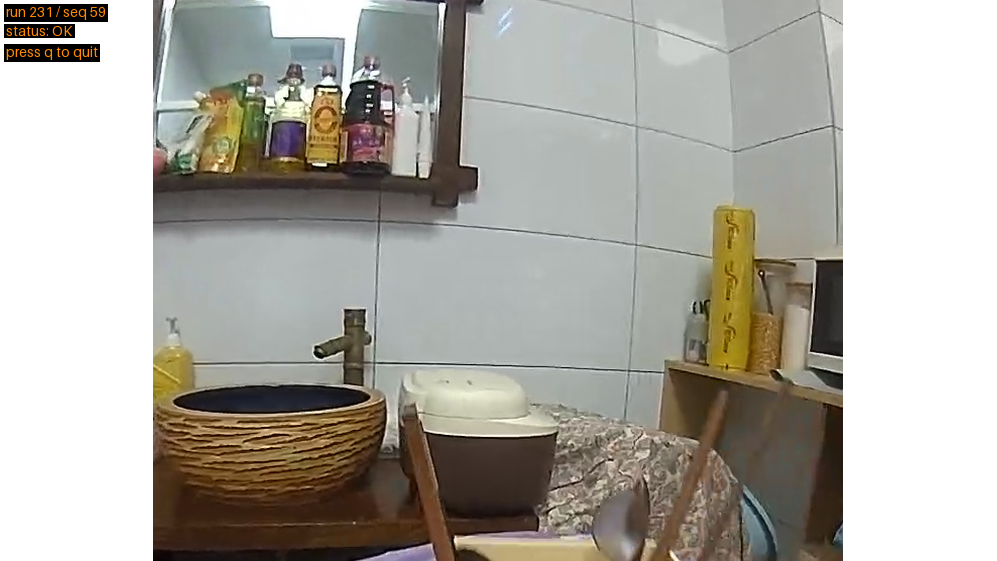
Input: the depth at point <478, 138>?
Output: 1.35 m
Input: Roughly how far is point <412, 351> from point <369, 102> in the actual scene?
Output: 0.52 m
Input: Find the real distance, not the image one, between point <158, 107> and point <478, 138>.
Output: 0.69 m
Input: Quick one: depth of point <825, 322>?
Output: 1.10 m
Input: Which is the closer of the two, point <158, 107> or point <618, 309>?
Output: point <158, 107>
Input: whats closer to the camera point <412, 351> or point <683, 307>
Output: point <412, 351>
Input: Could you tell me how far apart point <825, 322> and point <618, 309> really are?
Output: 0.49 m
